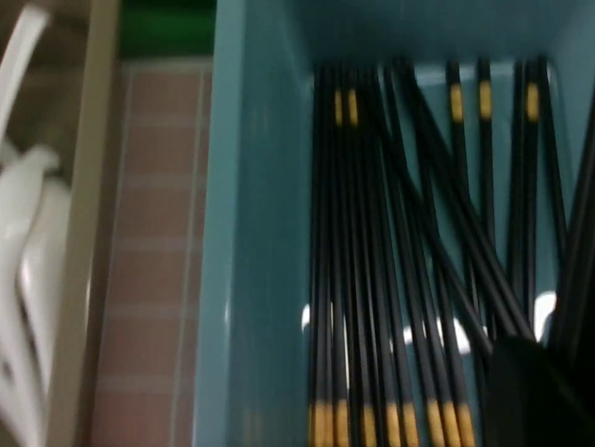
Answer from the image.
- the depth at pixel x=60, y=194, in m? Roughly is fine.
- Maybe 0.32m.
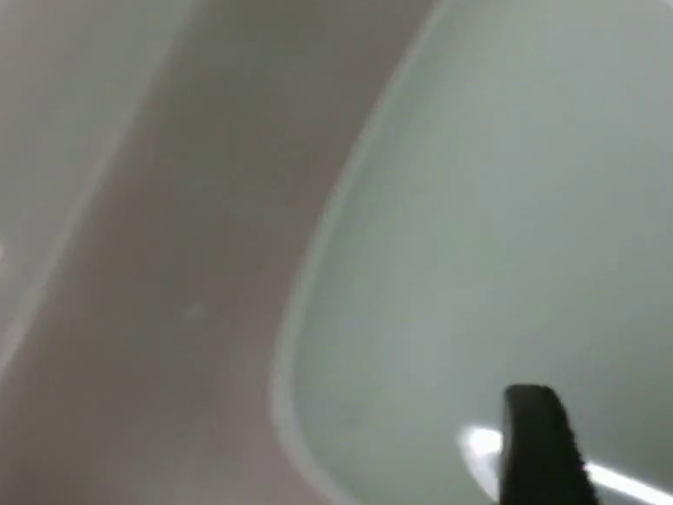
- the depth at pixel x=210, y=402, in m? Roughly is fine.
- Maybe 0.22m.
